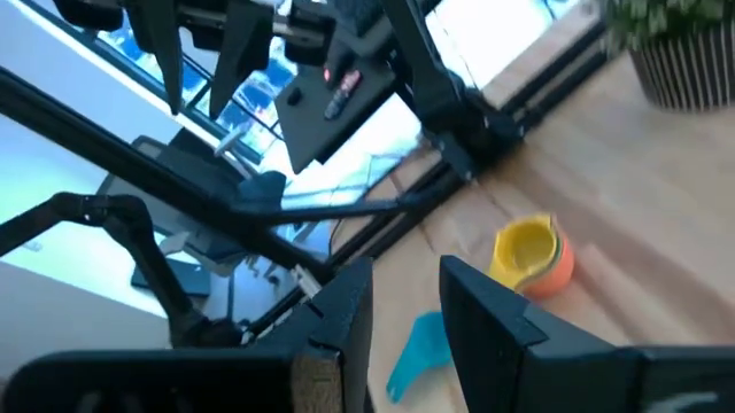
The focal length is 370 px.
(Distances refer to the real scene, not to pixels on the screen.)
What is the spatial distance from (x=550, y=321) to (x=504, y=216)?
50.8 centimetres

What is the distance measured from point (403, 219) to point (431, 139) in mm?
180

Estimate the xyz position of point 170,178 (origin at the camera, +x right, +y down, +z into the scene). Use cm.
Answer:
(-27.3, -3.9, 49.5)

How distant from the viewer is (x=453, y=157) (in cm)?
64.7

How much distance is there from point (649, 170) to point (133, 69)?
364.4 centimetres

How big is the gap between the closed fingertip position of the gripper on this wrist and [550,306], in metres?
0.395

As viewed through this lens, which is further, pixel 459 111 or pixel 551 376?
pixel 459 111

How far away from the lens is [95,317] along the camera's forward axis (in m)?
2.512

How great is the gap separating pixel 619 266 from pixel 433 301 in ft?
0.799

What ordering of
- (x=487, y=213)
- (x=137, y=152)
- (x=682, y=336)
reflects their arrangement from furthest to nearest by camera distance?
(x=487, y=213) → (x=137, y=152) → (x=682, y=336)

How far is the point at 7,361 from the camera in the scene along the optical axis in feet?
7.401

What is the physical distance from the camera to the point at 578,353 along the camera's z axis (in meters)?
0.051

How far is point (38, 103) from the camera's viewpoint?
14.80 inches

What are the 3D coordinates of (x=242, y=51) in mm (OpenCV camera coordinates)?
(-89, -107, 252)

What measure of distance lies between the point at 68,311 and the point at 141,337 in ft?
1.641

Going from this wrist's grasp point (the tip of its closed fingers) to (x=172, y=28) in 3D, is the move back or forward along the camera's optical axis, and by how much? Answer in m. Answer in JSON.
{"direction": "forward", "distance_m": 0.127}

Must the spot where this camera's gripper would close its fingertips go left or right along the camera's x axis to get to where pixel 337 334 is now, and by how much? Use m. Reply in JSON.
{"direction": "left", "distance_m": 0.017}

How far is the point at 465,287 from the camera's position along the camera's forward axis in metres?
0.082

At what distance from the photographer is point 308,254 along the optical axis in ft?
2.124

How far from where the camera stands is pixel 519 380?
0.198 ft

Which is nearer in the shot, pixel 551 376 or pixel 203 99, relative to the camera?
pixel 551 376

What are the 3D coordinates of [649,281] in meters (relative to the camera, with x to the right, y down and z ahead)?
(0.288, 0.077, 0.385)

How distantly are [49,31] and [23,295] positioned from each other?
191.4 centimetres

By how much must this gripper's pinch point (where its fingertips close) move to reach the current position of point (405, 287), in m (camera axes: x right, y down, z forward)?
(0.041, 0.110, 0.489)

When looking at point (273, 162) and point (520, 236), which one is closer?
point (520, 236)

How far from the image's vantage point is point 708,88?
412 millimetres

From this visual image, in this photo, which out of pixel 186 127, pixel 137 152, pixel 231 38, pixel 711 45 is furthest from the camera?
pixel 186 127
